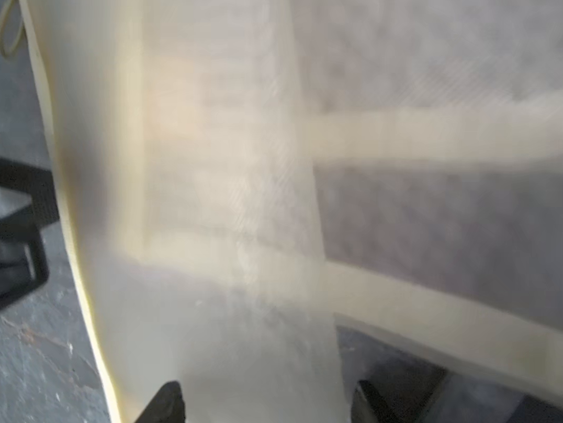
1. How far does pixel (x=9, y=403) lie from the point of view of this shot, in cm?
Approx. 20.1 centimetres
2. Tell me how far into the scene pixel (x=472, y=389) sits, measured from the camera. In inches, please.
Approx. 3.3 inches
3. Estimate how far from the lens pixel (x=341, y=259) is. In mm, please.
Approx. 96 millimetres
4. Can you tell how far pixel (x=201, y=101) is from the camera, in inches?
Approx. 4.0 inches
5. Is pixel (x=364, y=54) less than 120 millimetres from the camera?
Yes
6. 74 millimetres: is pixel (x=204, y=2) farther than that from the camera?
Yes
